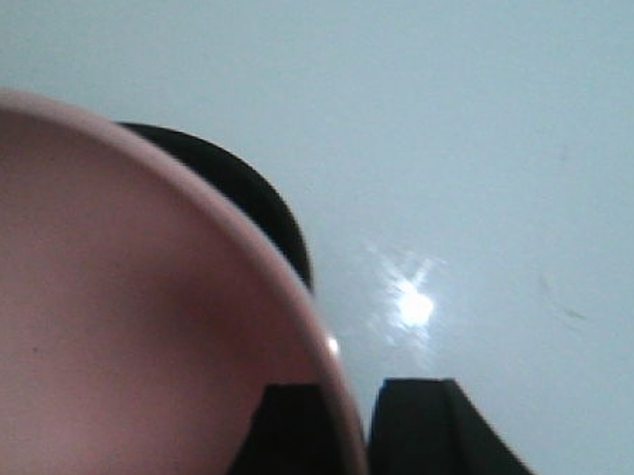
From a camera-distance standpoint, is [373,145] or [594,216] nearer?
[594,216]

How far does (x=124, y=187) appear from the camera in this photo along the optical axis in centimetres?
13.0

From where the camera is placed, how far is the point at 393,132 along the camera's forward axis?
40.6 cm

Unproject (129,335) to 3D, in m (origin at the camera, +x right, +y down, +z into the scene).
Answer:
(-0.040, 0.021, 0.151)

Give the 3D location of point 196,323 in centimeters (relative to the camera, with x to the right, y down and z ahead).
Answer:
(-2.6, 1.8, 14.9)

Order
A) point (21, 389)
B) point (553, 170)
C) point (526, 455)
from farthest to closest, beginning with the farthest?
point (553, 170) > point (526, 455) > point (21, 389)

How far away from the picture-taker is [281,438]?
10.1 centimetres

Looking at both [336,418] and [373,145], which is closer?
[336,418]

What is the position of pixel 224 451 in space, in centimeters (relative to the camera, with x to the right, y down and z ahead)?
(-2.0, 4.6, 15.2)

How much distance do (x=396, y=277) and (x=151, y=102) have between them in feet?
0.60

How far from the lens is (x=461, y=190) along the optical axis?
38.2cm

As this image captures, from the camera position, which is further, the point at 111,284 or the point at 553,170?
the point at 553,170

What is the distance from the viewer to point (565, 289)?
347 millimetres

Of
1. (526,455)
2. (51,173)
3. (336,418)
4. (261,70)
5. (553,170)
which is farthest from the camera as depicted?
(261,70)

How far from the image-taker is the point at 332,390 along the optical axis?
111mm

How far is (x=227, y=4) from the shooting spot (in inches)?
18.46

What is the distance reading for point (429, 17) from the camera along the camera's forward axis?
465mm

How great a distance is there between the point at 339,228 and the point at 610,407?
156 millimetres

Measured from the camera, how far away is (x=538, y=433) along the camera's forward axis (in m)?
0.31

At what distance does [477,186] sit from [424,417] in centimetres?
29.6

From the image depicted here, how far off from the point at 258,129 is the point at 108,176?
28.3 cm

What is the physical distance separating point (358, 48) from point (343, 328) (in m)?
0.20

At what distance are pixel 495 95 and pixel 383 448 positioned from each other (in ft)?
1.19
